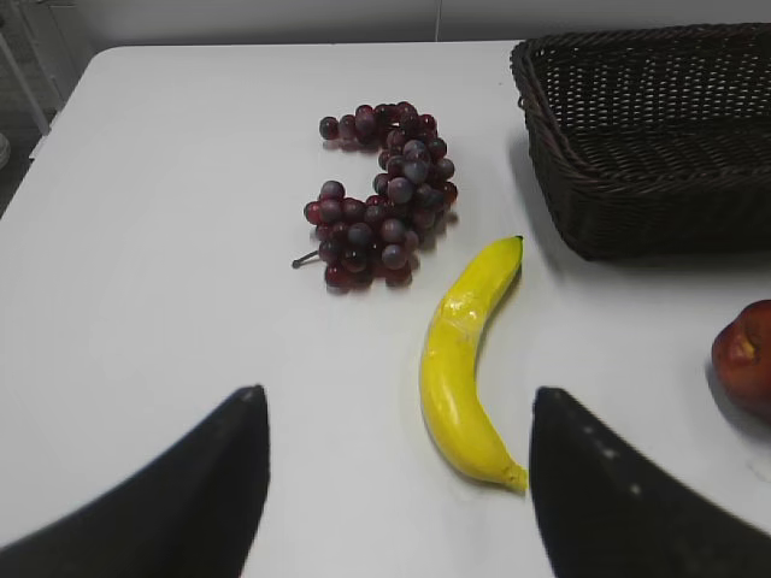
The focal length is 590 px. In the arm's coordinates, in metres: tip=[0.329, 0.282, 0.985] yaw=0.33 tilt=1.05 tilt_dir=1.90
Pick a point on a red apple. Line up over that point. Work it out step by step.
Red apple: at (747, 359)
Where the gripper would land: below the image
Offset right in the image ≈ 0.206 m
Offset up in the image ≈ 0.132 m
Image right, in the arm's axes = (cos(yaw), sin(yaw)) = (cos(0.33), sin(0.33)) = (0.946, 0.324)
Image up, in the arm's axes = (-sin(yaw), cos(yaw)) = (-0.324, 0.946)
Move = offset right · image right + offset up · image up = 0.206 · (0.946, 0.324) + 0.132 · (-0.324, 0.946) = (0.152, 0.192) m
Target = tip + move = (0.329, 0.282) + (0.152, 0.192) = (0.481, 0.474) m
Length of the move = √(0.152² + 0.192²) = 0.245 m
Lined up before the move (within 0.02 m)? 0.245 ≥ 0.02, so no
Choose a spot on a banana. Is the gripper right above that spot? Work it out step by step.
Banana: at (469, 361)
Where the gripper would land: below the image
Offset right in the image ≈ 0.048 m
Offset up in the image ≈ 0.142 m
Image right, in the arm's axes = (cos(yaw), sin(yaw)) = (cos(0.33), sin(0.33)) = (0.946, 0.324)
Image up, in the arm's axes = (-sin(yaw), cos(yaw)) = (-0.324, 0.946)
Move = offset right · image right + offset up · image up = 0.048 · (0.946, 0.324) + 0.142 · (-0.324, 0.946) = (-0.001, 0.150) m
Target = tip + move = (0.329, 0.282) + (-0.001, 0.150) = (0.328, 0.432) m
Length of the move = √((-0.001)² + 0.150²) = 0.150 m
Lined up (within 0.02 m)? 0.150 ≥ 0.02, so no
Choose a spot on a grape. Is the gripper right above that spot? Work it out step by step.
Grape: at (382, 198)
Where the gripper would land: below the image
Offset right in the image ≈ -0.008 m
Offset up in the image ≈ 0.300 m
Image right, in the arm's axes = (cos(yaw), sin(yaw)) = (cos(0.33), sin(0.33)) = (0.946, 0.324)
Image up, in the arm's axes = (-sin(yaw), cos(yaw)) = (-0.324, 0.946)
Move = offset right · image right + offset up · image up = -0.008 · (0.946, 0.324) + 0.300 · (-0.324, 0.946) = (-0.105, 0.281) m
Target = tip + move = (0.329, 0.282) + (-0.105, 0.281) = (0.224, 0.563) m
Length of the move = √((-0.105)² + 0.281²) = 0.300 m
Lined up (within 0.02 m)? 0.300 ≥ 0.02, so no
